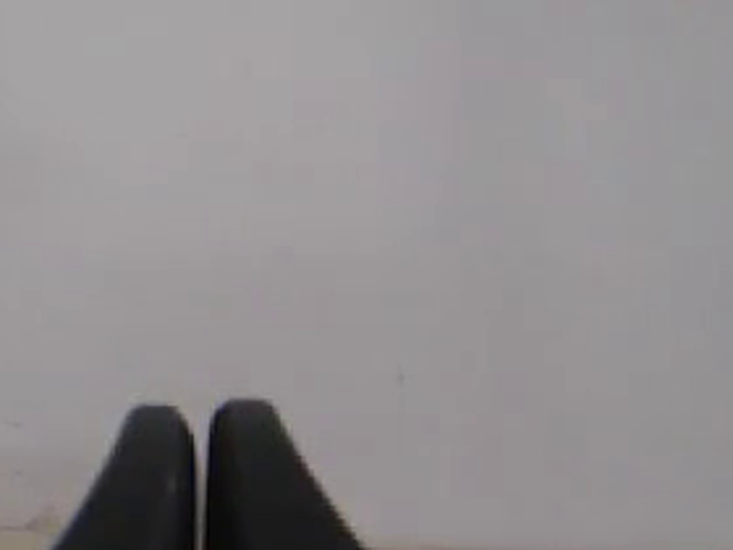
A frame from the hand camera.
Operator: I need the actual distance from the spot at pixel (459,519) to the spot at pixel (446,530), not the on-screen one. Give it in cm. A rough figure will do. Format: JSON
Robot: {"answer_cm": 1}
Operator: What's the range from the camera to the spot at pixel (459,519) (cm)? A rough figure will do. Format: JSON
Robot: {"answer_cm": 76}
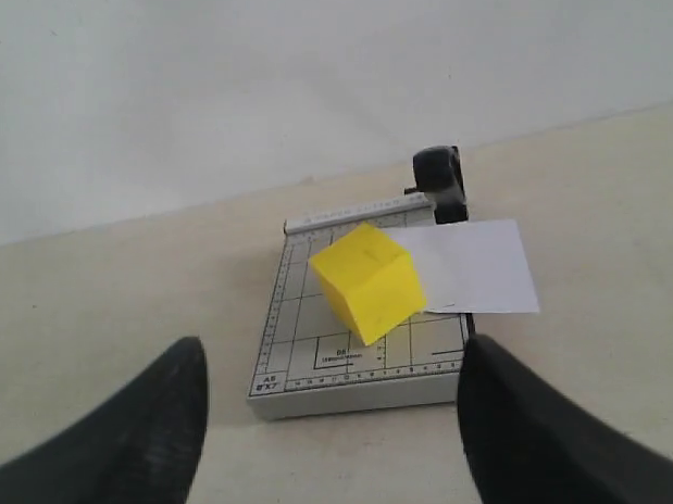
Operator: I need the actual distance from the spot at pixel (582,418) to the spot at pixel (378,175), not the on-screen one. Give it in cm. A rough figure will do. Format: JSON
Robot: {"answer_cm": 62}
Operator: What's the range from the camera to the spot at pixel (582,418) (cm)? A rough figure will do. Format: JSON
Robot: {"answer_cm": 8}
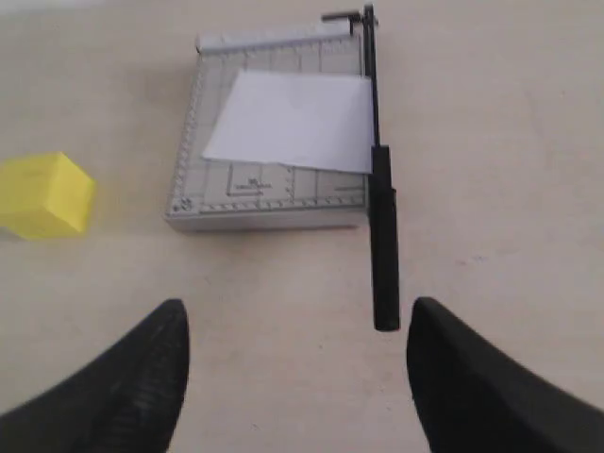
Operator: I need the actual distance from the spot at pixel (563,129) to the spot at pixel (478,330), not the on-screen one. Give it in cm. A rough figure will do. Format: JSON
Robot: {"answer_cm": 20}
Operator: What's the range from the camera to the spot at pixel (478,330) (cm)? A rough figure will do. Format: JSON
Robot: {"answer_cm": 35}
